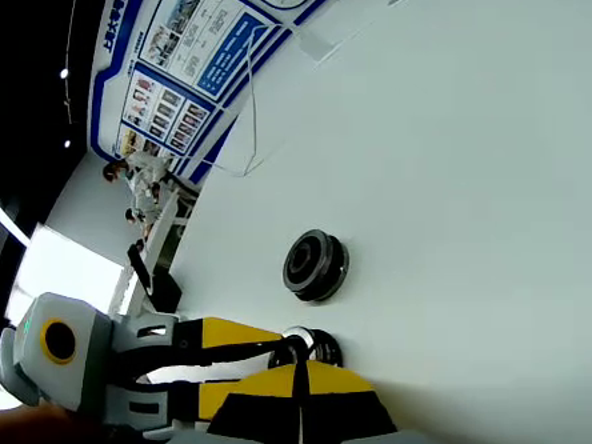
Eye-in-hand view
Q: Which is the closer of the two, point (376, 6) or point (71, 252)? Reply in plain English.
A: Between point (376, 6) and point (71, 252), the one that comes first in depth is point (376, 6).
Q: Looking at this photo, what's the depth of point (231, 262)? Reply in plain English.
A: Along the camera's viewing axis, point (231, 262) is 0.332 m out.
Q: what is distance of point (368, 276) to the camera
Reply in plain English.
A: Point (368, 276) has a depth from the camera of 0.148 m.
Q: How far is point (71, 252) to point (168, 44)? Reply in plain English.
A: Point (168, 44) lies at a distance from point (71, 252) of about 3.201 m.
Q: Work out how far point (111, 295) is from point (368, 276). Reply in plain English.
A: The estimated distance from point (368, 276) to point (111, 295) is 4.438 m.
